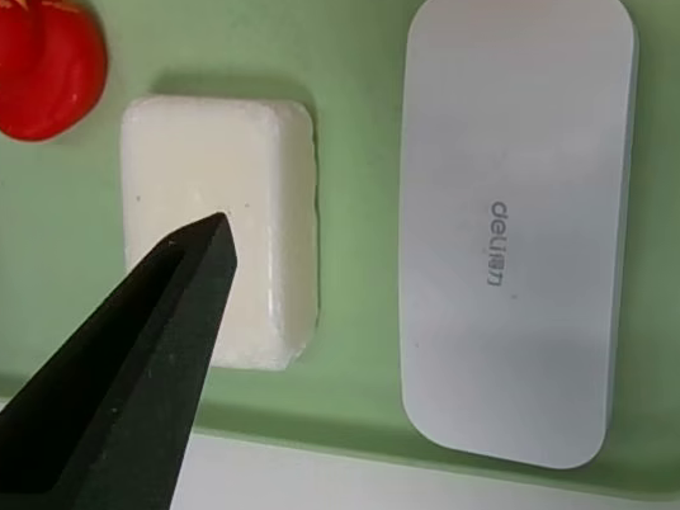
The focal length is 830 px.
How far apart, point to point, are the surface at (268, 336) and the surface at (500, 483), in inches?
3 inches
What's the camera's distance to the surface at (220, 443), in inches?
12 inches
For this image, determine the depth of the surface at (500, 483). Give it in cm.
26 centimeters
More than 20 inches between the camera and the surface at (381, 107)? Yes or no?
no
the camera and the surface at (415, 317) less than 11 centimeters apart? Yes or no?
no
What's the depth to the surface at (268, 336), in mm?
263 millimeters
